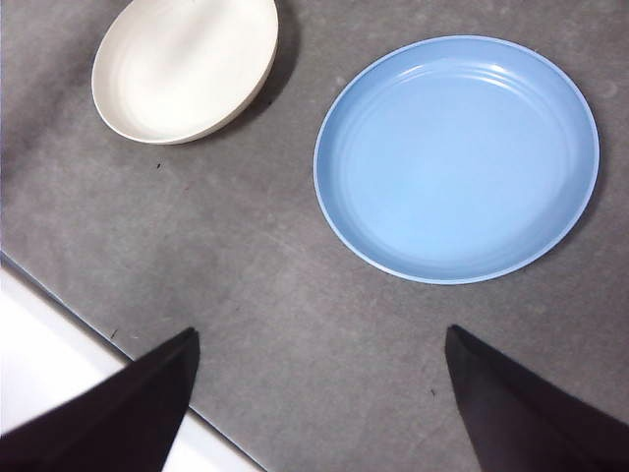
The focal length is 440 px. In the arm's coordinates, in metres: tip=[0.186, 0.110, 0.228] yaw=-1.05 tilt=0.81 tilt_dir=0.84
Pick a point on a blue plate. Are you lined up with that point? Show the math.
Blue plate: pixel (457, 158)
Going straight down, the gripper lands at: (413, 386)
Gap right in the picture ≈ 0.046 m
Gap up in the picture ≈ 0.166 m
Picture right, in the arm's axes = (cos(yaw), sin(yaw)) = (cos(-1.05), sin(-1.05)) = (0.498, -0.867)
Picture up, in the arm's axes = (-sin(yaw), cos(yaw)) = (0.867, 0.498)
Move = gap right * picture right + gap up * picture up = 0.046 * (0.498, -0.867) + 0.166 * (0.867, 0.498) = (0.167, 0.043) m
New position = tip + move = (0.186, 0.110) + (0.167, 0.043) = (0.353, 0.153) m
Distance to move = sqrt(0.167^2 + 0.043^2) = 0.172 m
Lined up (within 0.02 m)? 0.172 >= 0.02, so no
